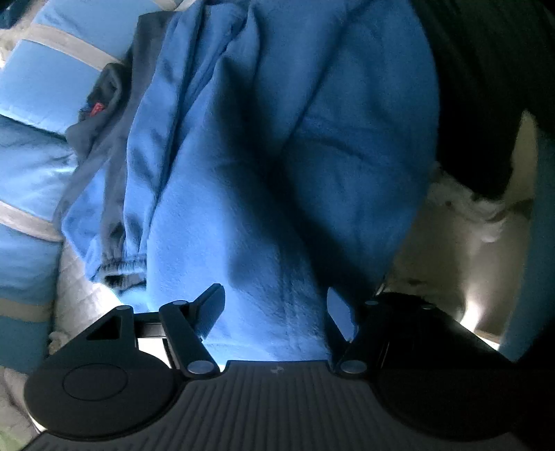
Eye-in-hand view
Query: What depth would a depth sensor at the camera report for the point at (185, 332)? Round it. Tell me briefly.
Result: It's 3 inches away.
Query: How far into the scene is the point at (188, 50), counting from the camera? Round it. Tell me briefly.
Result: Roughly 10 inches from the viewpoint.
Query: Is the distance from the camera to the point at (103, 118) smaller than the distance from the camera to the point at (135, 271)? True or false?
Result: False.
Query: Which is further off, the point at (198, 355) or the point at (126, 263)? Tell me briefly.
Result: My answer is the point at (126, 263).
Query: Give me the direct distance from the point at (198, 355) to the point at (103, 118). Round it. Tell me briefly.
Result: Around 19 inches, point to point.
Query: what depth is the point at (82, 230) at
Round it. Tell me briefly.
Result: It's 12 inches away.
